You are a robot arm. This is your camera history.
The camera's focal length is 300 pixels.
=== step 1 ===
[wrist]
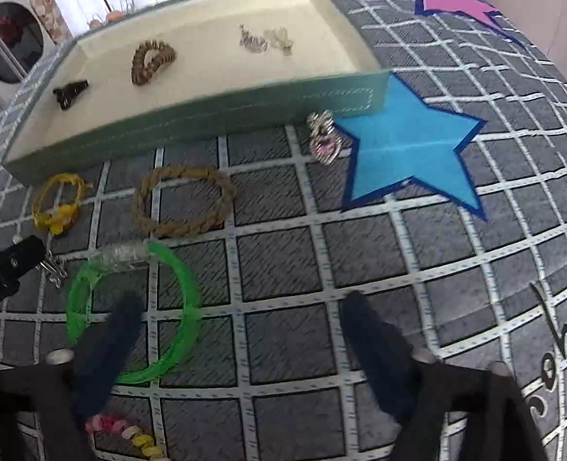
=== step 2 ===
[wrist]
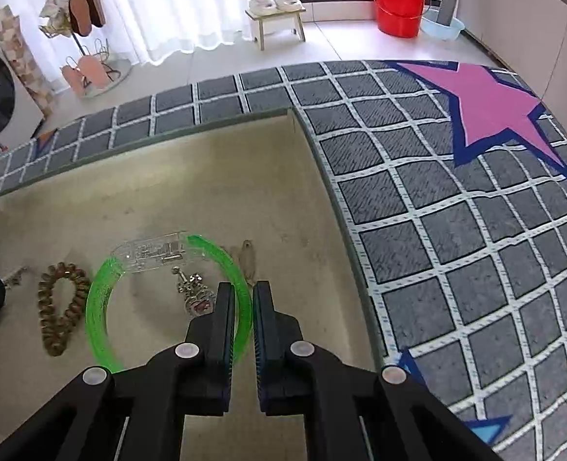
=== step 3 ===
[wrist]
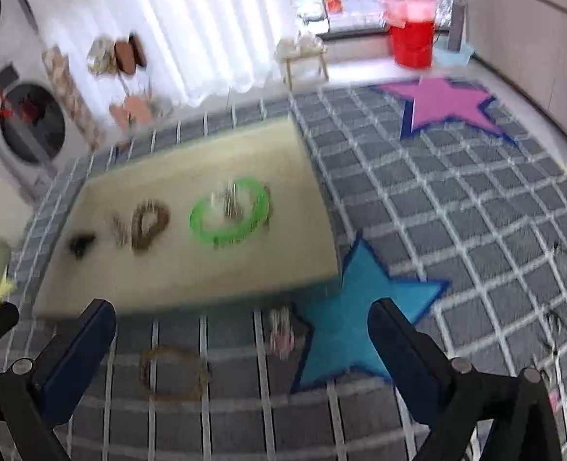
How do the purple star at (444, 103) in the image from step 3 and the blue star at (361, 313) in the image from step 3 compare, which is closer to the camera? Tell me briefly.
That's the blue star.
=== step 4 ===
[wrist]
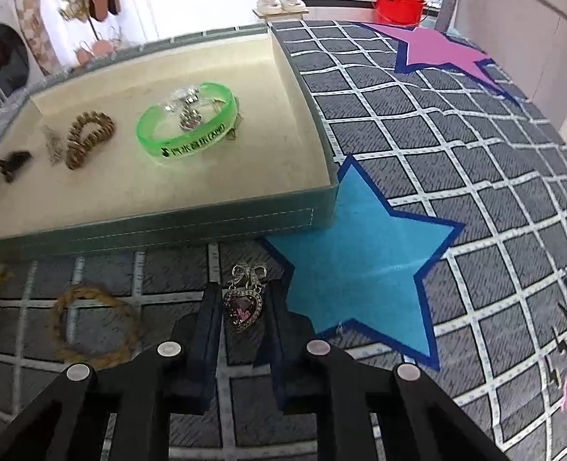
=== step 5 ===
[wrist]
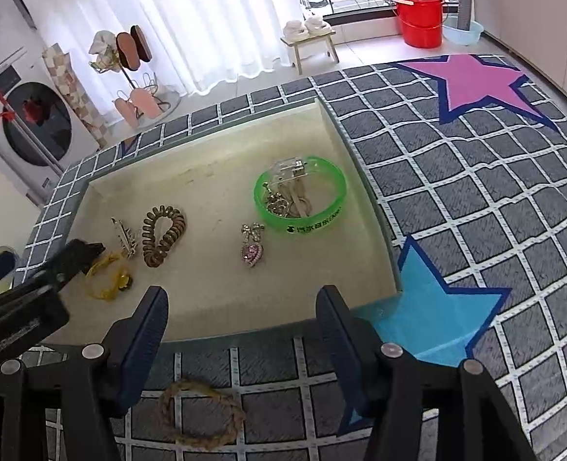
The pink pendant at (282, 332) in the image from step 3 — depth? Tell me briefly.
It's roughly 0.201 m from the lens.
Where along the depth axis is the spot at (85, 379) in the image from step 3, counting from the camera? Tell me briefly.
Its depth is about 0.069 m.
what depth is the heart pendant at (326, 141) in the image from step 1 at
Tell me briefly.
About 0.166 m from the camera.
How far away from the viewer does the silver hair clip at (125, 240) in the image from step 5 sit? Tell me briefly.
The depth is 0.259 m.
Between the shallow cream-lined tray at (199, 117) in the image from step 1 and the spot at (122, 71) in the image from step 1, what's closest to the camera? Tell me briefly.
The shallow cream-lined tray at (199, 117) in the image from step 1 is the nearer one.
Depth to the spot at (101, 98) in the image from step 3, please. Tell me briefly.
1.616 m.
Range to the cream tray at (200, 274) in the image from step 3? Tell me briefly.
The cream tray at (200, 274) in the image from step 3 sits about 0.246 m away.
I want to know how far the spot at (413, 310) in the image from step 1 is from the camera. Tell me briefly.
Somewhere near 0.128 m.
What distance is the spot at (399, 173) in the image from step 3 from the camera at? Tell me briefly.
It's 0.279 m away.
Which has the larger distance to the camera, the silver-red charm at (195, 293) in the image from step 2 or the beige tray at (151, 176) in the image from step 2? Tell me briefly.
Farther: the beige tray
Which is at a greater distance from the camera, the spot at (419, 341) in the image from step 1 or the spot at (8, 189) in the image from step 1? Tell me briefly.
The spot at (8, 189) in the image from step 1 is further.
